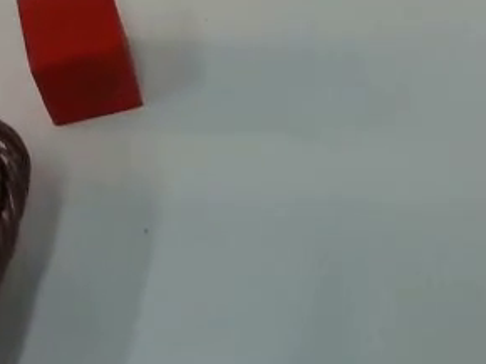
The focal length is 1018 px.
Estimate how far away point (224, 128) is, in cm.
54.5
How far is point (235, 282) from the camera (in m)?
0.503
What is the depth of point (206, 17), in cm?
58.0
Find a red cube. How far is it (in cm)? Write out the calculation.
Position in the image: (79, 49)
Opposite edges: (28, 63), (125, 39)
Size in pixels = sqrt((125 - 28)^2 + (63 - 39)^2) = 100 px
Real size ≈ 5.0 cm
Depth = focal length * real size / size in pixels = 1018 * 5.0 / 100 = 50.9 cm
